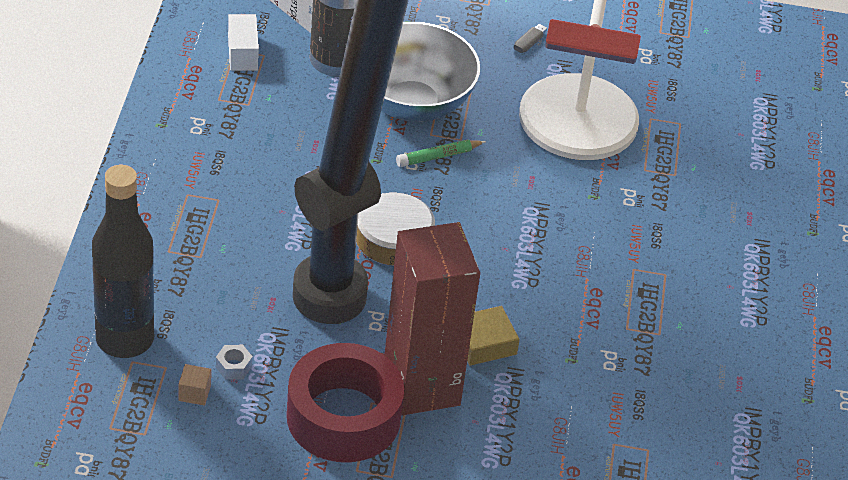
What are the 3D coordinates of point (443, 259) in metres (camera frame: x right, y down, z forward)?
(0.019, 0.019, 2.024)

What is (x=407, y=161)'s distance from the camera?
2.388m

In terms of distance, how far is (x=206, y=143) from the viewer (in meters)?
2.396

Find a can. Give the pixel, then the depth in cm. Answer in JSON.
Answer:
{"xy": [387, 224], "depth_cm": 228.1}

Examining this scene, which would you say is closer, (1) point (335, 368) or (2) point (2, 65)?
(1) point (335, 368)

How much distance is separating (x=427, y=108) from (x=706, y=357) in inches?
16.87

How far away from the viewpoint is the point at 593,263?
2315 mm

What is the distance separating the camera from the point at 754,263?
7.664 ft

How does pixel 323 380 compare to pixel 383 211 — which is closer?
pixel 323 380

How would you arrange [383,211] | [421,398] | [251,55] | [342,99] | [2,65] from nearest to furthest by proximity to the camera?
[342,99], [421,398], [383,211], [251,55], [2,65]

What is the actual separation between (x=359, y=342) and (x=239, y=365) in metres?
0.134

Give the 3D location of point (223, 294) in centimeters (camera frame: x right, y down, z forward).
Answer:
(-21.1, 5.7, 223.8)

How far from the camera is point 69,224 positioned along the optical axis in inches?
124.68

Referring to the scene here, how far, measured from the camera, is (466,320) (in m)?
2.063

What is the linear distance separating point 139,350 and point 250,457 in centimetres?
17.4

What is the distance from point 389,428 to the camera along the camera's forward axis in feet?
6.862

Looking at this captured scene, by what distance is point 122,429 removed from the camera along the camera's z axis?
2.102 meters

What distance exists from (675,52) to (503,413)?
2.041 feet
